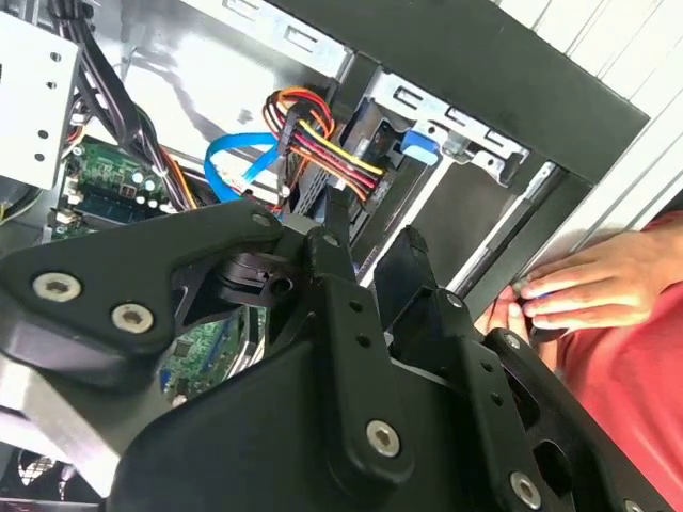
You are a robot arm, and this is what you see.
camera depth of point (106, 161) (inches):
12.3
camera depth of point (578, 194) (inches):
7.9
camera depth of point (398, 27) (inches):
5.8
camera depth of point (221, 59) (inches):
11.9
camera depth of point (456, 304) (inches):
4.9
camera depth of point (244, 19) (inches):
5.6
